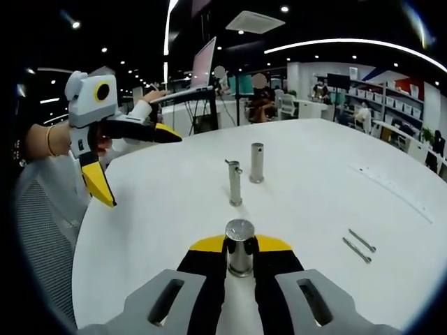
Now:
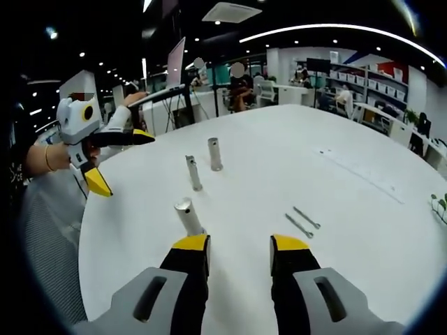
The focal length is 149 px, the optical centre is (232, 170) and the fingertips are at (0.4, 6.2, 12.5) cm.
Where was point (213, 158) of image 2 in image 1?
[254, 167]
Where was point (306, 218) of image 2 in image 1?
[363, 241]
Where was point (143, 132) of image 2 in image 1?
[167, 128]
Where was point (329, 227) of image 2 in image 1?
[383, 251]
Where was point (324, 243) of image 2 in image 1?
[380, 267]
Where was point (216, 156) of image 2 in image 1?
[258, 165]
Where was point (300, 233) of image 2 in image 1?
[359, 258]
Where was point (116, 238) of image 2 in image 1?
[121, 246]
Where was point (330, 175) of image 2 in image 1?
[373, 194]
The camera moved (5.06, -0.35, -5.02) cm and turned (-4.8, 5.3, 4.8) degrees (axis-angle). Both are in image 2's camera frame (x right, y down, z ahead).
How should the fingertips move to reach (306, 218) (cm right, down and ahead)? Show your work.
Match in image 1: (363, 241)
Lens distortion: too large to triangulate
Estimated depth: about 18.5 cm
Right of the camera: about 10.5 cm
Down from the camera: about 6.8 cm
From the fingertips = (right, down, depth) - fingertips = (10.5, 6.8, 18.5) - (0.4, 6.2, 12.5) = (10.1, 0.6, 6.0) cm
Between the fingers? no
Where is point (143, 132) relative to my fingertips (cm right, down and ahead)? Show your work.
Match in image 1: (167, 128)
Lens distortion: too large to triangulate
Estimated depth: about 24.6 cm
Right of the camera: about -17.5 cm
Down from the camera: about -7.3 cm
From the fingertips = (right, down, depth) - fingertips = (-17.5, -7.3, 24.6) - (0.4, 6.2, 12.5) = (-17.9, -13.5, 12.1) cm
Between the fingers? no
